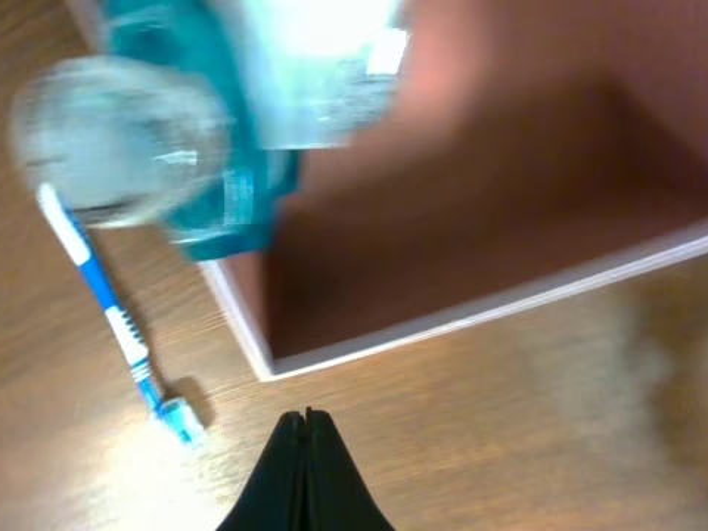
the spot at pixel (356,348) depth from viewpoint - 192mm
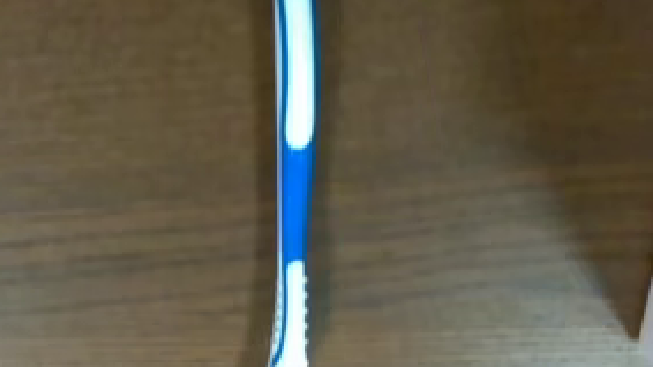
the spot at pixel (469,79) depth from viewpoint - 204mm
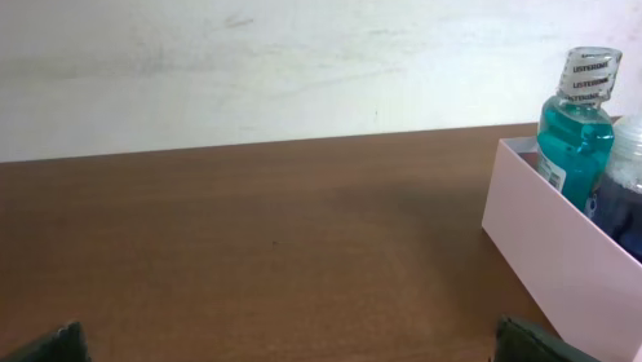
the spot at pixel (398,1) depth from viewpoint - 556mm
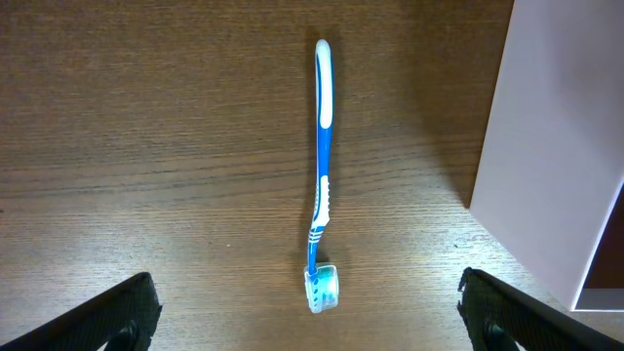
the spot at pixel (328,14) depth from viewpoint - 178mm
